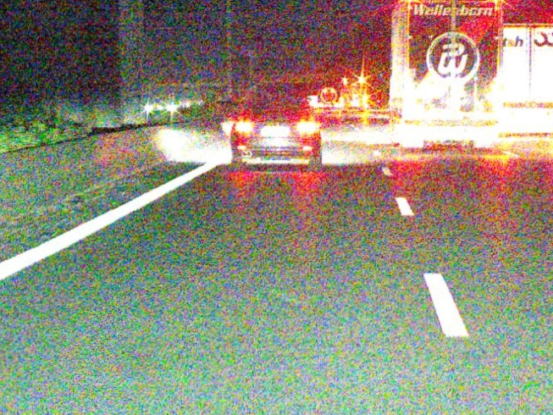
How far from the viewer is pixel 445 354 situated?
678 inches

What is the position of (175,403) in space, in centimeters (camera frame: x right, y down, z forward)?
(-50, 97, 1460)

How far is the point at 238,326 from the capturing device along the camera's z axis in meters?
19.4

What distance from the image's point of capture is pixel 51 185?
122 ft

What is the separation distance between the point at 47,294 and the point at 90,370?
5.82 meters

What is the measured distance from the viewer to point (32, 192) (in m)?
35.2

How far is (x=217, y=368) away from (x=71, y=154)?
24.1 meters

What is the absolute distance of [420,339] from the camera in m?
18.3

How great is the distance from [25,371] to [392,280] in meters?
7.85

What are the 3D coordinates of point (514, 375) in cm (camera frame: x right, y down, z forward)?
(131, 92, 1591)

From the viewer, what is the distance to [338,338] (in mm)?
18417

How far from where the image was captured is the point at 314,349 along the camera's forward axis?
57.6ft

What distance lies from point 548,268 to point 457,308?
484 cm

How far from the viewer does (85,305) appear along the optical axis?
69.3 feet

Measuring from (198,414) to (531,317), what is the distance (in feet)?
20.8

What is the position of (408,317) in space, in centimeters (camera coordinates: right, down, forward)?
(91, 74, 1993)

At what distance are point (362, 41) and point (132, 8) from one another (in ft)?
50.8

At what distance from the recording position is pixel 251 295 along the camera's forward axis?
22.0m
